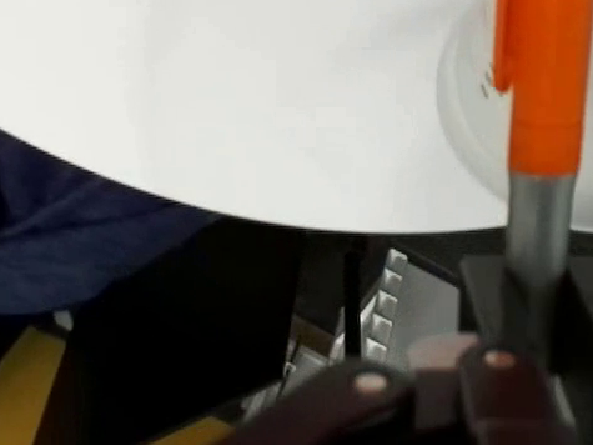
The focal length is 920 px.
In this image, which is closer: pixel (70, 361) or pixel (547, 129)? pixel (547, 129)
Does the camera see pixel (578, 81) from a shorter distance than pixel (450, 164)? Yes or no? yes
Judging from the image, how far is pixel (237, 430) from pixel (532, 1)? ~8.3 cm
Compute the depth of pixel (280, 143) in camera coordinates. ~42.8 cm
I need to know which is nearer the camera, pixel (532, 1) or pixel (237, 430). pixel (237, 430)
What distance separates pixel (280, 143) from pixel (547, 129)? ~28.2 cm
